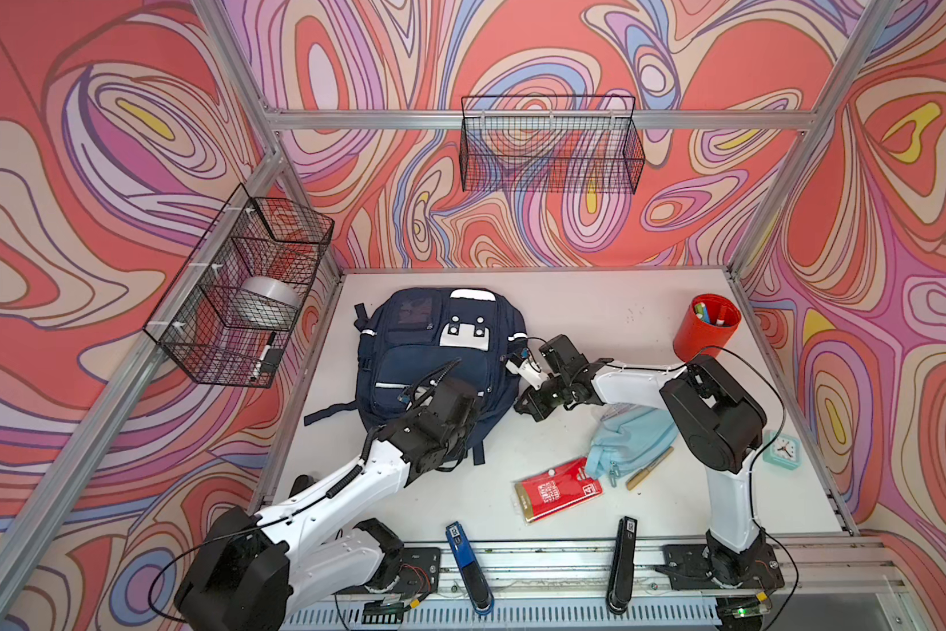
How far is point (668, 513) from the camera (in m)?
0.818
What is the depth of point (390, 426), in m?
0.602
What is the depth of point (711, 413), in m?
0.534
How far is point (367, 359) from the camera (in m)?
0.962
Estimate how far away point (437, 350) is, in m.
0.945
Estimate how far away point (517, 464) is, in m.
0.874
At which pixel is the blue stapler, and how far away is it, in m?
(456, 533), 0.752 m
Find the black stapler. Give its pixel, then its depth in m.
(623, 551), 0.744 m
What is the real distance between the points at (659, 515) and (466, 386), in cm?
46.5
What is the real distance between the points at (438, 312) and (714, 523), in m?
0.699
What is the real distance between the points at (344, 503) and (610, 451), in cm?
52.5
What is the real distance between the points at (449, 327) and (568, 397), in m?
0.326
